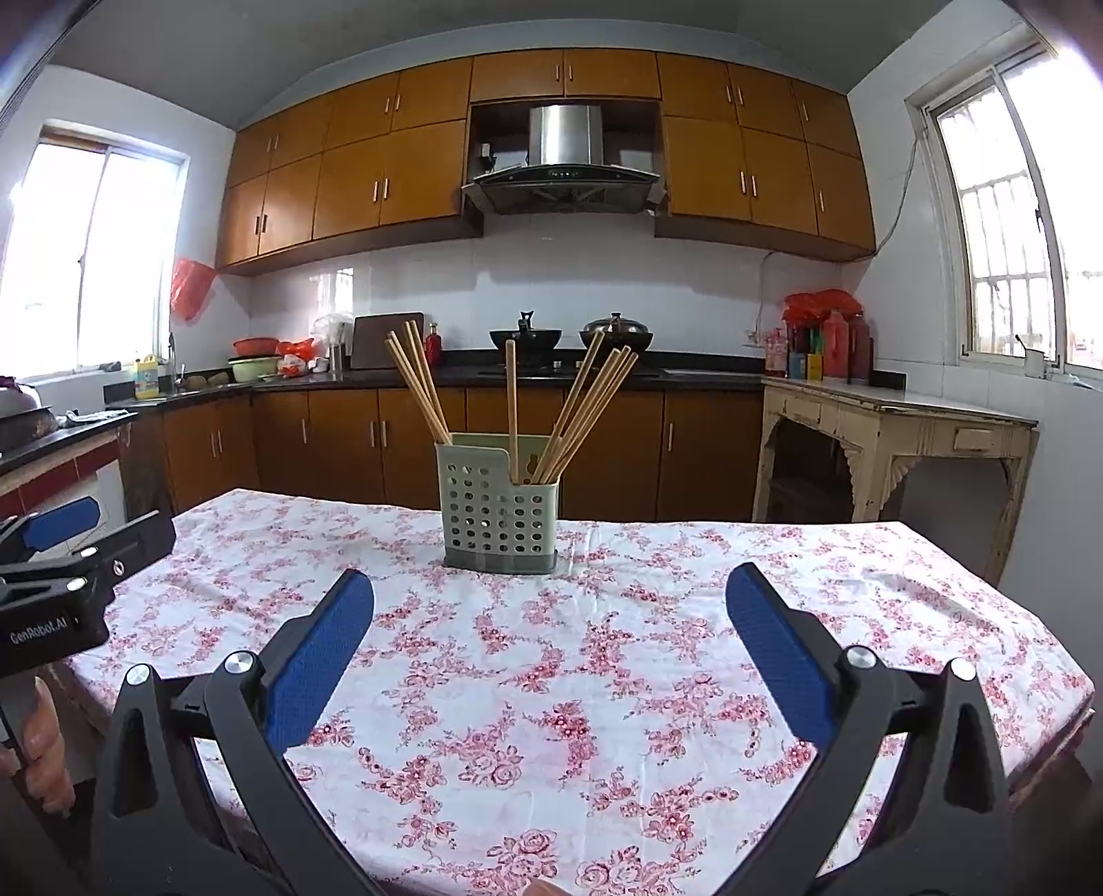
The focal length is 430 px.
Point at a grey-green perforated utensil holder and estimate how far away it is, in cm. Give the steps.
Position in the image: (500, 527)
Edge pixels: (497, 434), (497, 572)
Apparent size = 572 - 434 = 138 px
Physical size ≈ 15.4 cm
Distance = focal length * physical size / apparent size = 430 * 15.4 / 138 = 48.0 cm
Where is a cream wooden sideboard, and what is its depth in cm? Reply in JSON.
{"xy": [886, 431], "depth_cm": 72.2}
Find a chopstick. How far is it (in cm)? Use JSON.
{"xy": [515, 474], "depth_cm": 42.2}
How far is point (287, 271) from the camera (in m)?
2.117
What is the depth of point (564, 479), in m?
1.650
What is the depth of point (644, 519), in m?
1.665
